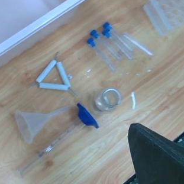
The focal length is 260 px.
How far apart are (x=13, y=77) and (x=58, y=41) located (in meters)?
0.116

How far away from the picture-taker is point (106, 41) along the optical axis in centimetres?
53.8

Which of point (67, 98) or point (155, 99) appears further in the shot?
point (155, 99)

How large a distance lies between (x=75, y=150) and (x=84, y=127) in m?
0.047

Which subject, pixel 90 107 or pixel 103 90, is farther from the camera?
pixel 90 107

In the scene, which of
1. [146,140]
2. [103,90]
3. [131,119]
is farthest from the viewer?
[131,119]

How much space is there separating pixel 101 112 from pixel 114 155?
0.282ft

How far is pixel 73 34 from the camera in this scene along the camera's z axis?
20.72 inches

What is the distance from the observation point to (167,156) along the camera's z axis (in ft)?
0.325

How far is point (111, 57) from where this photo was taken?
1.757ft

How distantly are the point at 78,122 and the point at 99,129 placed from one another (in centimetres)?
4.4

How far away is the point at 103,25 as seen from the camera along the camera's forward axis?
1.776 ft

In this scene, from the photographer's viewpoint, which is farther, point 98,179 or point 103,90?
point 98,179

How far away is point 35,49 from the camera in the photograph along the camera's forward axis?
1.649 feet

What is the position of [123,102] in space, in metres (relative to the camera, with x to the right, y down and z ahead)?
(0.061, 0.021, 0.524)

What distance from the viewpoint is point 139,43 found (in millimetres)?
555

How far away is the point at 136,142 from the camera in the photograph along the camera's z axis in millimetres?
136

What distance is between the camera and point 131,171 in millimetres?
503

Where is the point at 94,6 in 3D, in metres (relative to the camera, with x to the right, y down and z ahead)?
(0.005, -0.181, 0.548)

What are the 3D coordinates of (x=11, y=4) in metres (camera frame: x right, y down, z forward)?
(-0.165, -0.179, 0.504)

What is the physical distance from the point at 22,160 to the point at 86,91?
0.180 m

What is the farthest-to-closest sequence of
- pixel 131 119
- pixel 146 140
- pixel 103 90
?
1. pixel 131 119
2. pixel 103 90
3. pixel 146 140

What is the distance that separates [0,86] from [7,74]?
28 mm
